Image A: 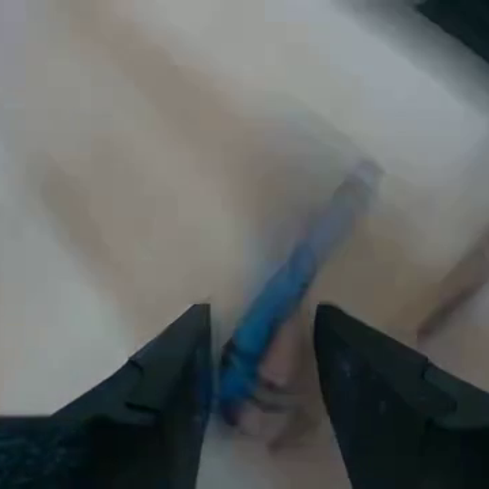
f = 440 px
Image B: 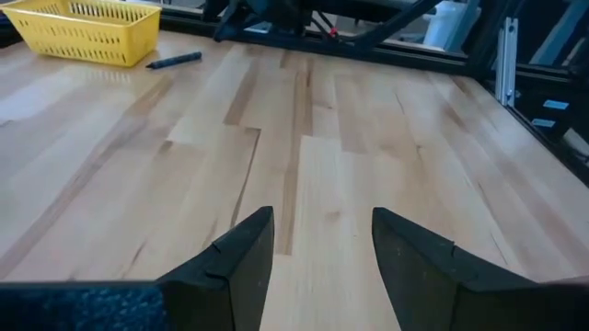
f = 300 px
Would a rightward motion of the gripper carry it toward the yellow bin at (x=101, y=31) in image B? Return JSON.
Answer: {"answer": false}
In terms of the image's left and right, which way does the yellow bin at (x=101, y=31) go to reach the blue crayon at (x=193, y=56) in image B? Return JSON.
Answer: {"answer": "right"}
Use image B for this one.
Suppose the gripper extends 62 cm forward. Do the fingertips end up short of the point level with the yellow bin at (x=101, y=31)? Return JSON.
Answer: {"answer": false}
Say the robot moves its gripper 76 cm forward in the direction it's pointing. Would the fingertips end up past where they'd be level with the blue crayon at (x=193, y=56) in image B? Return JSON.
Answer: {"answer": true}
